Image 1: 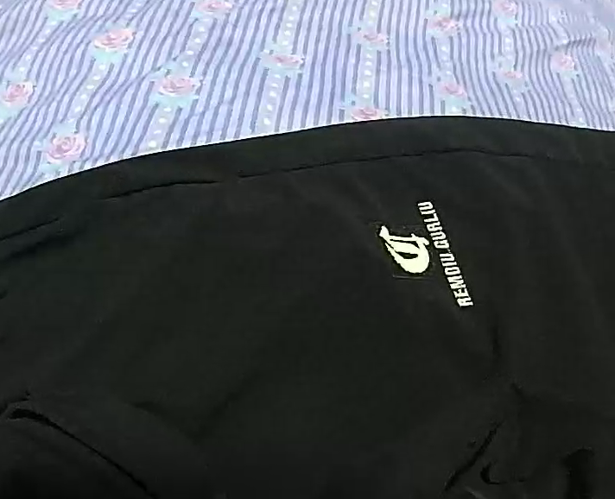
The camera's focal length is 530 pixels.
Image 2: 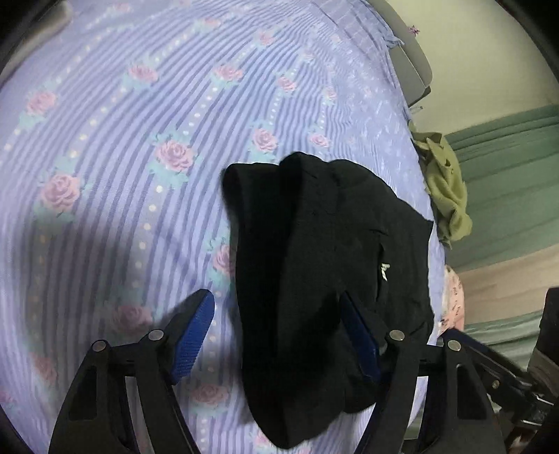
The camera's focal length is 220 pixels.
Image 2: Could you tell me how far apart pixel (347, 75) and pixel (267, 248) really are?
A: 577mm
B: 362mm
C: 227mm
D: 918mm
B
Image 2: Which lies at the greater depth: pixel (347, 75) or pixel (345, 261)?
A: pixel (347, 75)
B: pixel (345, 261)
A
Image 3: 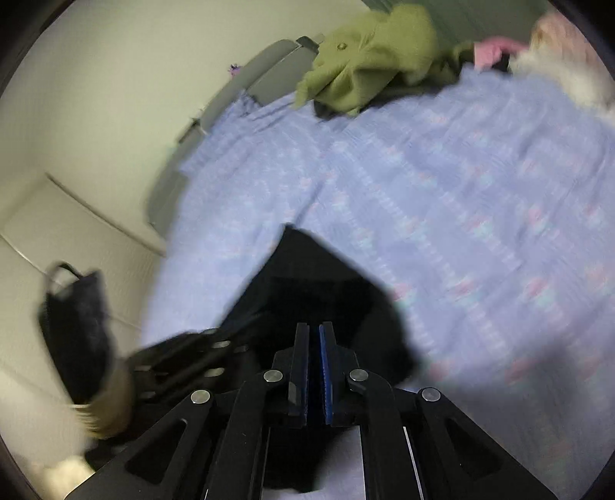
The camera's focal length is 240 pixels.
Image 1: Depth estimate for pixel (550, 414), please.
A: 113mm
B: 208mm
B
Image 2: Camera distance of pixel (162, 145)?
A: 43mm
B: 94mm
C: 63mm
B
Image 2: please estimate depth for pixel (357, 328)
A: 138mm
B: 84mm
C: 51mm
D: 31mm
B
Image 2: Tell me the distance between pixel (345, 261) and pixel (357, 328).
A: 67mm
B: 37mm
A
